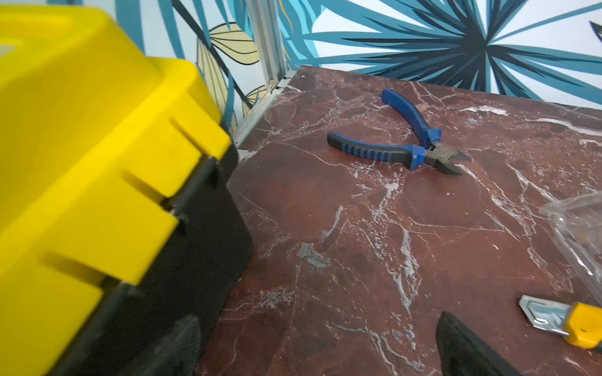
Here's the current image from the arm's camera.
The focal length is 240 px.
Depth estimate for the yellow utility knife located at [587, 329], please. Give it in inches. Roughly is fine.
6 inches, roughly.
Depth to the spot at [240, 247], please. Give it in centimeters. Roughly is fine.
Its depth is about 20 centimeters.
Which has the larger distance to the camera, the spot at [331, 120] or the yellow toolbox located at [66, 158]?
The spot at [331, 120] is deeper.
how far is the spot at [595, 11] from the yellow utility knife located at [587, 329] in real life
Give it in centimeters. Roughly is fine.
About 31 centimeters, straight-line.
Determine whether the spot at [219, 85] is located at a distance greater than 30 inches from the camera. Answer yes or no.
No
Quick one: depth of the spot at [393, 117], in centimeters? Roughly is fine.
32 centimeters from the camera.
